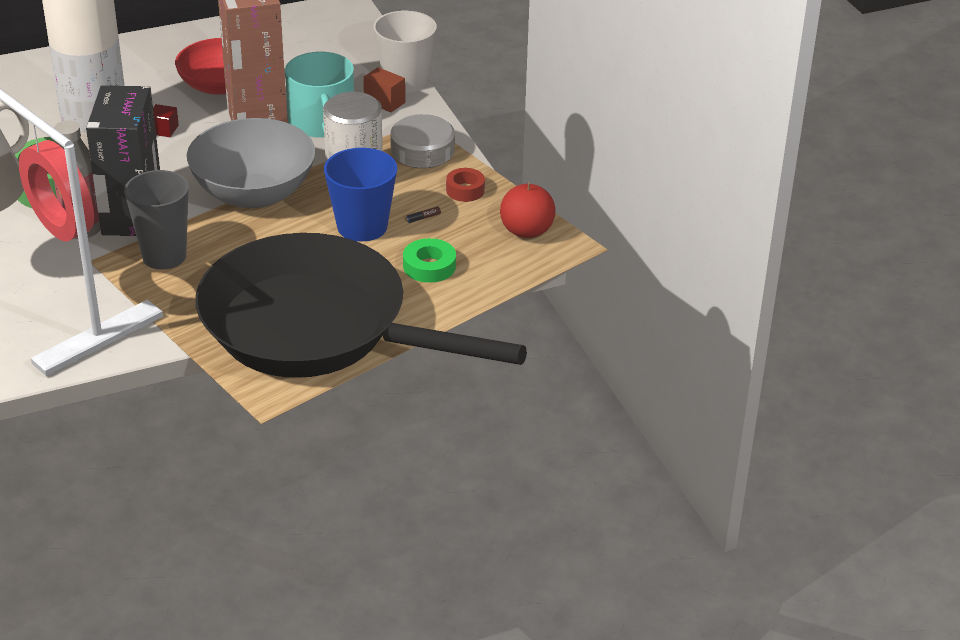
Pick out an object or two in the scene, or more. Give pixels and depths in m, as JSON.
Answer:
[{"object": "cup", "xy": [361, 191], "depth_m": 2.159}]

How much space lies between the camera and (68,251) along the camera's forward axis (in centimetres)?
219.7

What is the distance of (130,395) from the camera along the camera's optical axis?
289.7 centimetres

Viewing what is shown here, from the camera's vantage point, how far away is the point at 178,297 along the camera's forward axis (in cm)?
212.9

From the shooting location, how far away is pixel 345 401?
2895 mm

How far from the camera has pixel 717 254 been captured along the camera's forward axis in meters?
2.443

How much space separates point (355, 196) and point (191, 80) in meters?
0.411

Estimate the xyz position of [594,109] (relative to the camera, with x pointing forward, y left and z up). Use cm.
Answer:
(272.8, -17.5, 32.2)

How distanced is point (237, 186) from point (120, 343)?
0.329m

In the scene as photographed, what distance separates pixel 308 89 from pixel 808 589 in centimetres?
101.8

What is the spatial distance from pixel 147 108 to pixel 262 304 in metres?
0.289

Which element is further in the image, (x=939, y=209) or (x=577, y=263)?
(x=939, y=209)

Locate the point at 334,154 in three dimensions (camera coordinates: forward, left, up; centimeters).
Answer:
(221.2, 18.0, 20.5)

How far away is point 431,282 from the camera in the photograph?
7.086ft

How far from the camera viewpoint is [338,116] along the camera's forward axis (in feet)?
7.353

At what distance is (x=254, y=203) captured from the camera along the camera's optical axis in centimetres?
223.2

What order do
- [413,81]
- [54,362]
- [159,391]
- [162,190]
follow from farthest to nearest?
[159,391] → [413,81] → [162,190] → [54,362]

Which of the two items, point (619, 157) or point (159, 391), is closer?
point (619, 157)
